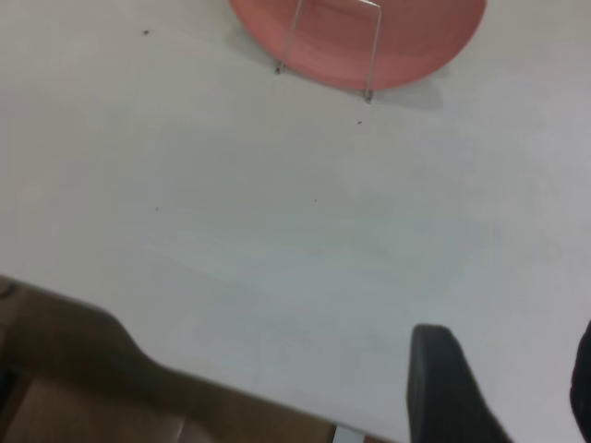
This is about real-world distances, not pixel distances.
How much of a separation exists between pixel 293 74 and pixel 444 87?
13.6 centimetres

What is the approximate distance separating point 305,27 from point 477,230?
22.8 centimetres

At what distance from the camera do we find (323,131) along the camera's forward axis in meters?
0.48

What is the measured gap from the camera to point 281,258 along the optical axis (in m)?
0.43

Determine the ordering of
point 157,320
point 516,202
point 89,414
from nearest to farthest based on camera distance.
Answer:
point 157,320
point 516,202
point 89,414

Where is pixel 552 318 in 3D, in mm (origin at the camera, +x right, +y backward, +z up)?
(200, -432, -71)

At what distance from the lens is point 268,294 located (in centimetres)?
42.2

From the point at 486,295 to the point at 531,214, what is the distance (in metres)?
0.08

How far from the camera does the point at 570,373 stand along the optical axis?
41.7 centimetres

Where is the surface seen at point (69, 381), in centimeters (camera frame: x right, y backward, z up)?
(-41.6, -106.9, -29.4)

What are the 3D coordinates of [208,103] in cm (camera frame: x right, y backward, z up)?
(-7.0, -48.0, 10.5)

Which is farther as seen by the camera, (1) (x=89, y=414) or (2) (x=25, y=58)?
(1) (x=89, y=414)

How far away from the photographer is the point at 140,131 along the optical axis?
18.32 inches

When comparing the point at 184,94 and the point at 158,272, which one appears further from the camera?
the point at 184,94

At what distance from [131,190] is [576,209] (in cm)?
36.3

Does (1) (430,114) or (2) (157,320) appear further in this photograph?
(1) (430,114)

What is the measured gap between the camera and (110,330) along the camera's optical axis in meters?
0.40

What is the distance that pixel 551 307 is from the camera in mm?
435

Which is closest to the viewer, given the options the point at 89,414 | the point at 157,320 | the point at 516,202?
the point at 157,320

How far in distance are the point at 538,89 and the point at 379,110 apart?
15.0 centimetres

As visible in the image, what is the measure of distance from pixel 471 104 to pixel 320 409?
294 mm

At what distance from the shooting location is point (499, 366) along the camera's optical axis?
41.5 centimetres

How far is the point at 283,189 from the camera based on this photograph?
456 mm
